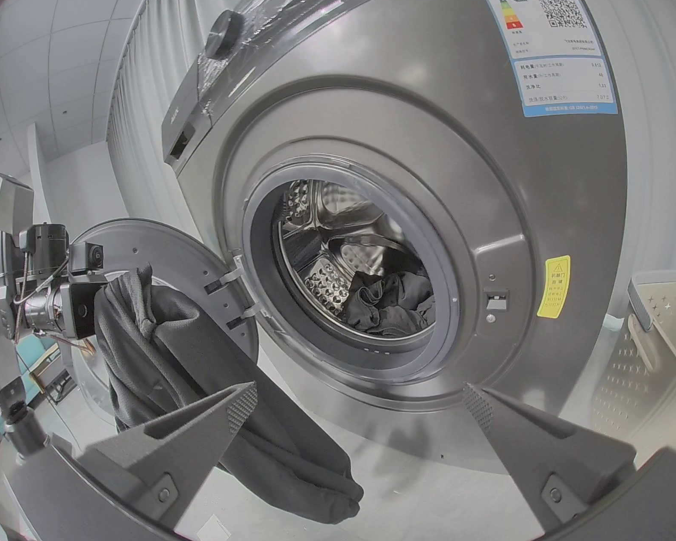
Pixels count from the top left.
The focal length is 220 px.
real distance the spot at (410, 170) to the spot at (344, 383)	36.6 centimeters.
camera range to the spot at (410, 170)	15.6 centimeters.
the spot at (281, 92) vs the spot at (344, 383) farther	The spot at (344, 383).
true distance the spot at (508, 226) to the spot at (420, 166)	7.8 centimeters.
distance camera to the spot at (466, 216)	14.7 centimeters.
the spot at (278, 131) camera range	20.3 centimeters.
measured depth of the spot at (420, 166)	14.9 centimeters.
measured depth of the spot at (508, 226)	13.0 centimeters.
